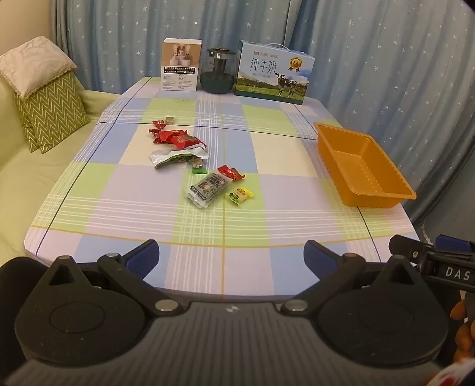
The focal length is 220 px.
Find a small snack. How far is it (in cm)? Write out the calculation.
Position in the image: (231, 173)
Edges: (221, 166), (241, 179)
Size in pixels = sqrt((241 - 221)**2 + (179 - 166)**2) = 24 px
Real size ~ 4.7 cm
Distance = focal length * real size / size in pixels = 220 * 4.7 / 24 = 43.1 cm
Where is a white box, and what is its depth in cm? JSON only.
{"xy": [180, 54], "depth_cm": 64.5}
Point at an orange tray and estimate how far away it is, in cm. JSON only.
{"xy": [367, 178], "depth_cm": 51.4}
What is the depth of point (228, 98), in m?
0.730
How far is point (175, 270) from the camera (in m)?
0.284
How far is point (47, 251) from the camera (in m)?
0.250
